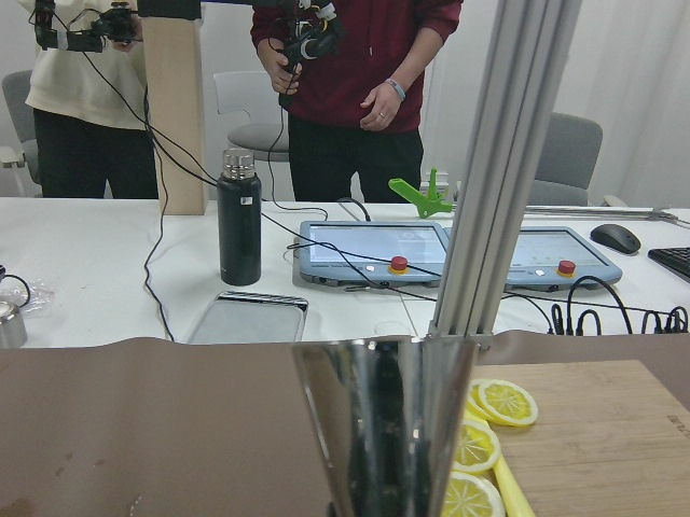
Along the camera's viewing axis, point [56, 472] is 15.7 in out.
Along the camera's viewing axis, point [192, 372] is 20.1 in out.
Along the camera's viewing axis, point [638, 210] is 52.0 in out.
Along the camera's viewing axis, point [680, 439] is 17.9 in out.
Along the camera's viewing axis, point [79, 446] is 16.6 in out.
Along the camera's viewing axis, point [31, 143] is 75.0 in out.
